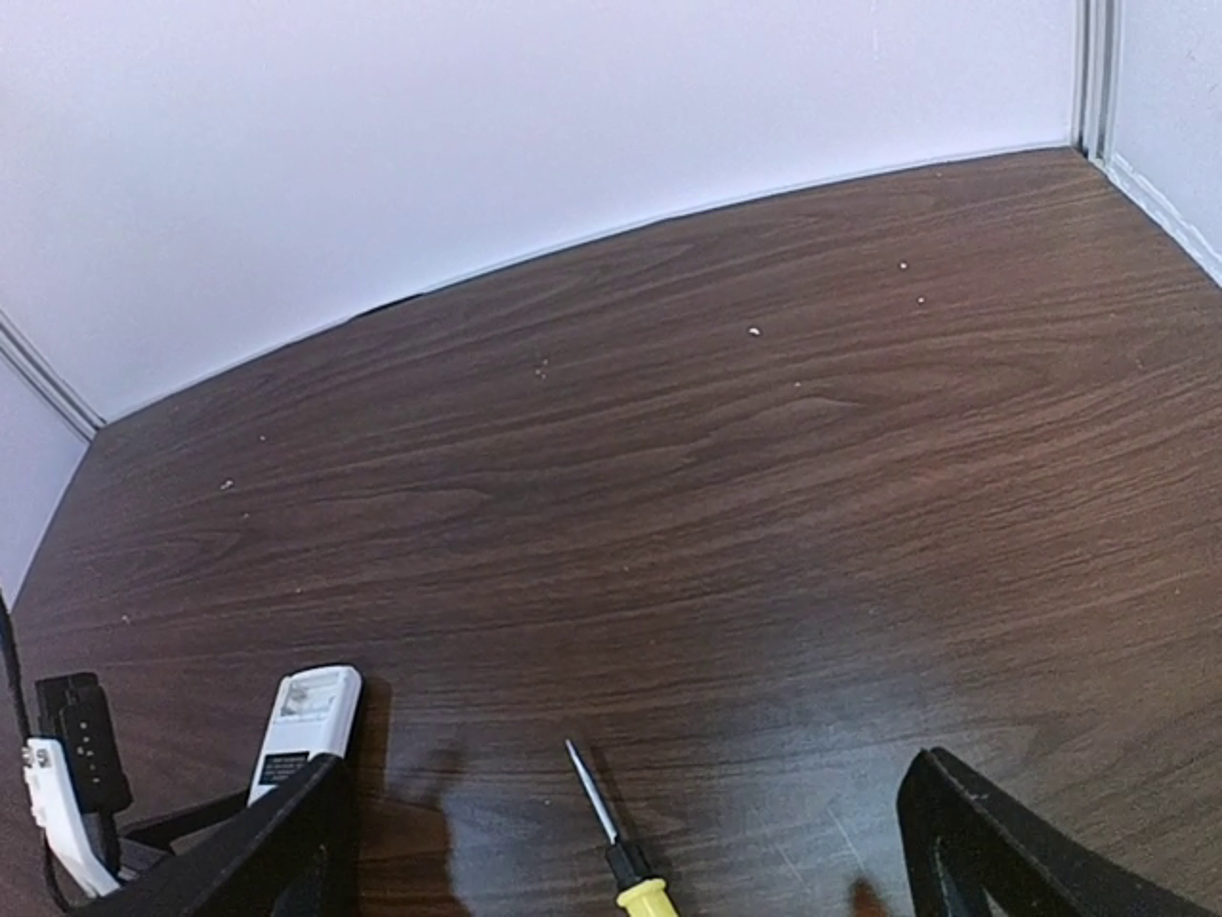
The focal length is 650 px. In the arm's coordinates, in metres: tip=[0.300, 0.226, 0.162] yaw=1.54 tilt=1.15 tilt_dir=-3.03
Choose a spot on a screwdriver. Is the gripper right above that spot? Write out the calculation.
Screwdriver: pixel (642, 889)
Spot straight below the gripper: (764, 863)
Error right in the image ≈ -0.041 m
Error up in the image ≈ -0.007 m
Image right, in the arm's axes = (cos(yaw), sin(yaw)) = (cos(1.54), sin(1.54)) = (0.031, 1.000)
Image up, in the arm's axes = (-sin(yaw), cos(yaw)) = (-1.000, 0.031)
Move = error right × image right + error up × image up = -0.041 × (0.031, 1.000) + (-0.007) × (-1.000, 0.031) = (0.006, -0.041) m
New position = tip + move = (0.300, 0.226) + (0.006, -0.041) = (0.306, 0.185) m
Distance to move = √(0.006² + (-0.041)²) = 0.041 m
Lined up (within 0.02 m)? 0.041 ≥ 0.02, so no
